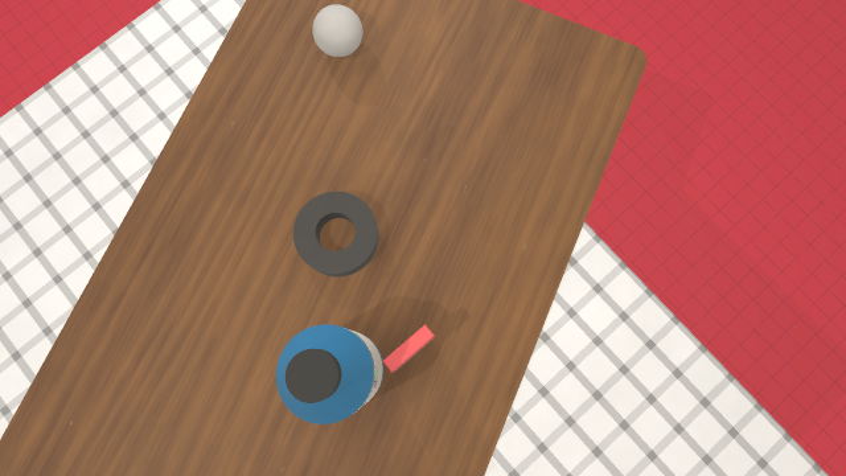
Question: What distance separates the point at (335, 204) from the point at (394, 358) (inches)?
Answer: 6 inches.

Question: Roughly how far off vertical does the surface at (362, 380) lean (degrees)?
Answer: 33 deg.

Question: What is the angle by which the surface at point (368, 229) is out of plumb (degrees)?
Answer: 89 deg.

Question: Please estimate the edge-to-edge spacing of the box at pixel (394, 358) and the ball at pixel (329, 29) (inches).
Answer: 10 inches.

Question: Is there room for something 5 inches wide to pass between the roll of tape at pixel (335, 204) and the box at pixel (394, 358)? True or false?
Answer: False.

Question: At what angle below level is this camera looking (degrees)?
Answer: 78 deg.

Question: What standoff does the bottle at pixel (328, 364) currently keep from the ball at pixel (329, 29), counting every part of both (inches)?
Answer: 9 inches.

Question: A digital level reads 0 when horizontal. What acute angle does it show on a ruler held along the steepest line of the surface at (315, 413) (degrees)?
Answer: 57 deg.

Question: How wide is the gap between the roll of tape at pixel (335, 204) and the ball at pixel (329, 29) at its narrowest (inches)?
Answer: 5 inches.

